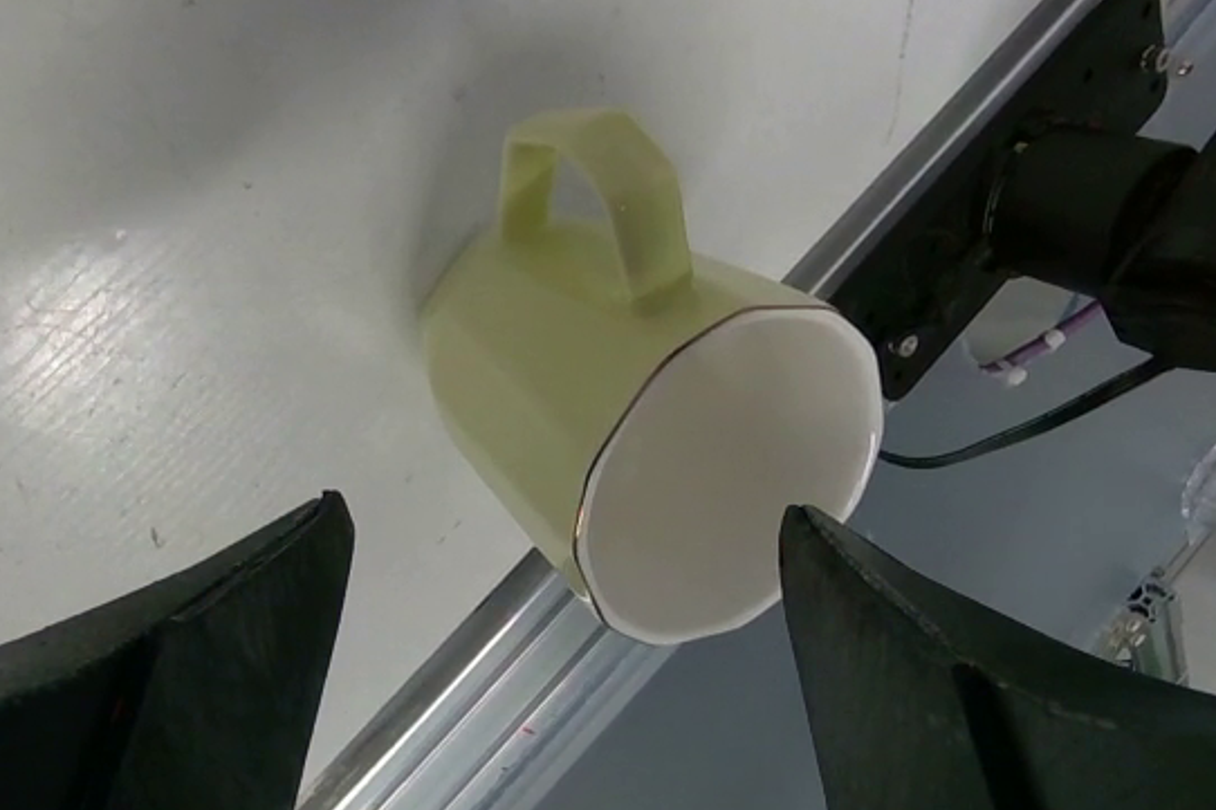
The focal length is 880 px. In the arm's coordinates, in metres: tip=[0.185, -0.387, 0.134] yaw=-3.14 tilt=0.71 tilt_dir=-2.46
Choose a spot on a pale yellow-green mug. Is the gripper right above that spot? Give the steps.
Pale yellow-green mug: at (649, 396)
Where the gripper would land: (332, 310)
Gap right in the picture ~ 0.027 m
Gap up in the picture ~ 0.011 m (measured in the arm's xy plane; from this camera angle, the point appears below the landing spot)
Picture right, in the arm's axes = (cos(yaw), sin(yaw)) = (cos(-3.14), sin(-3.14)) = (-1.000, -0.002)
Picture up, in the arm's axes = (-sin(yaw), cos(yaw)) = (0.002, -1.000)
Move = gap right * picture right + gap up * picture up = 0.027 * (-1.000, -0.002) + 0.011 * (0.002, -1.000) = (-0.027, -0.011) m
New position = tip + move = (0.185, -0.387) + (-0.027, -0.011) = (0.158, -0.398) m
Length of the move = sqrt((-0.027)**2 + (-0.011)**2) = 0.029 m
Lined up (within 0.02 m)? 0.029 >= 0.02, so no
